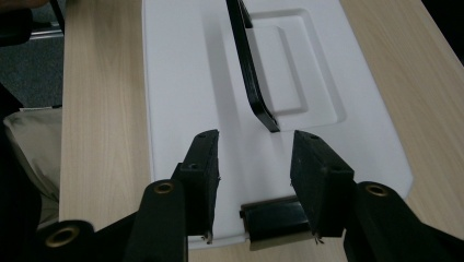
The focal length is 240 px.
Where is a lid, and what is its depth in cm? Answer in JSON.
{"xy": [186, 82], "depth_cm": 18.0}
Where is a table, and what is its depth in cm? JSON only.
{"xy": [99, 109], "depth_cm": 32.7}
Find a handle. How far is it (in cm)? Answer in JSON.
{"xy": [252, 76], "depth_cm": 13.5}
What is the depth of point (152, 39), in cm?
19.2
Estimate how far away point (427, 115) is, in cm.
34.4
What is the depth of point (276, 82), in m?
0.188
